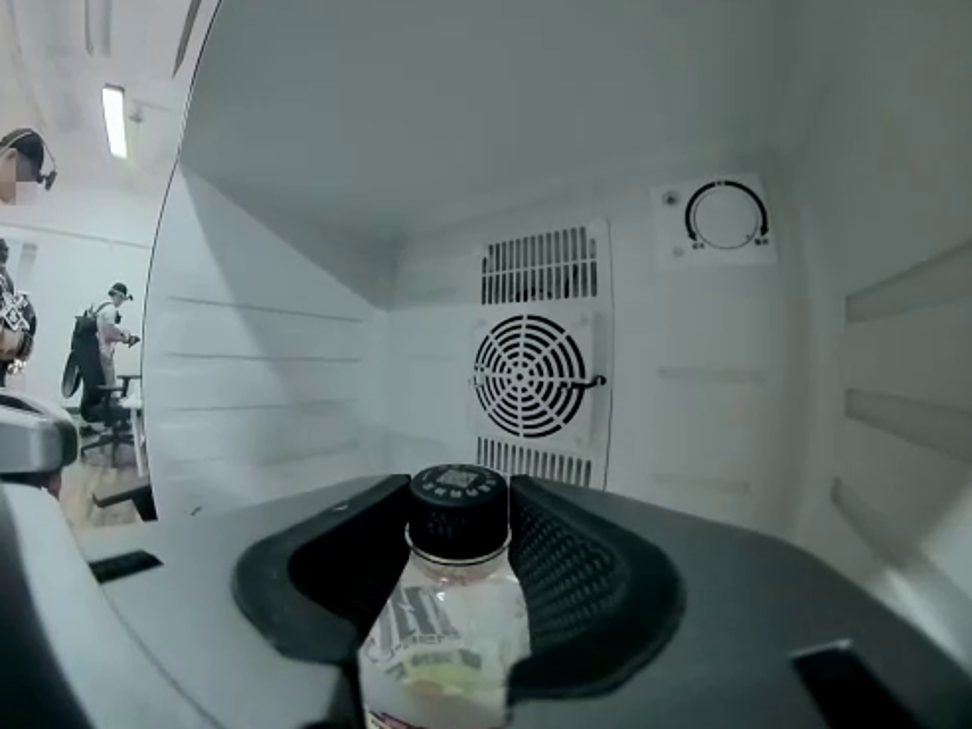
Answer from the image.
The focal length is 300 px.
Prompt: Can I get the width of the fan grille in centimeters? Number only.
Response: 8.4

